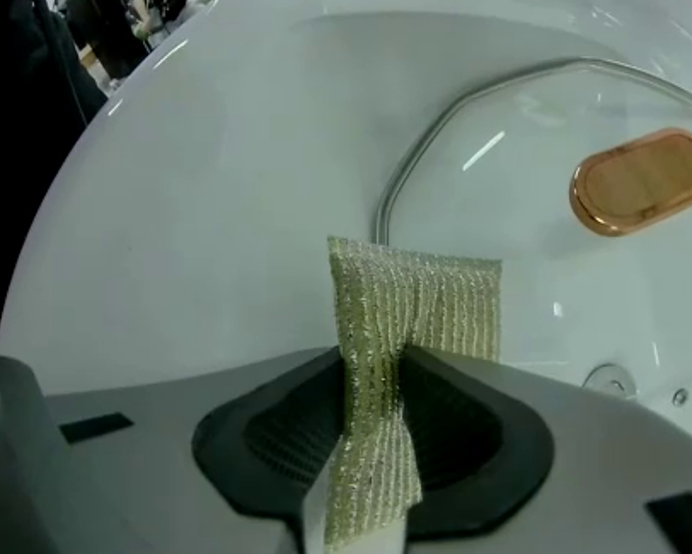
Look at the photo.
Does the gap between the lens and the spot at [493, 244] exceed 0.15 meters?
Yes

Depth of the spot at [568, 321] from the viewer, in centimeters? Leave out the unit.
17.6

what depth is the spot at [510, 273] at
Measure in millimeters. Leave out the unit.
193

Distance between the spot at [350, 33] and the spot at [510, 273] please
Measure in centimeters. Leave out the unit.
23.9

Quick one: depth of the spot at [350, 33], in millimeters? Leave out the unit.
144

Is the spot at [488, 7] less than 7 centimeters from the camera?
No

